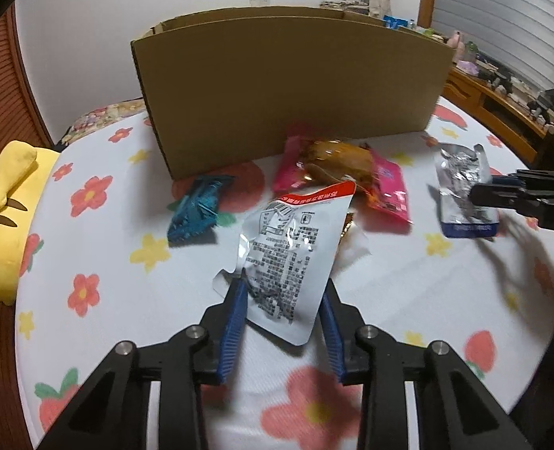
How far does the camera sit from the spot at <216, 229>? No need to be exact. Roughly 6 in from the viewpoint.
How far does the camera sit from the spot at <428, 180>? No need to be exact. Roughly 8 in from the viewpoint.
How far does the camera sit from the spot at <277, 343>? No need to be exact. Roughly 5 in from the viewpoint.
How far does the camera sit from the spot at <316, 217>? No need to be exact. Roughly 4 in from the viewpoint.
How far does the camera sit from the spot at <207, 74>? No need to be exact. Roughly 5 in from the viewpoint.
How far does the camera sit from the spot at <206, 138>? No need to be exact. Roughly 7 in from the viewpoint.
What's the straight distance from the spot at <316, 217> over to the spot at <308, 77>? No need to be exact. Just about 5 in.
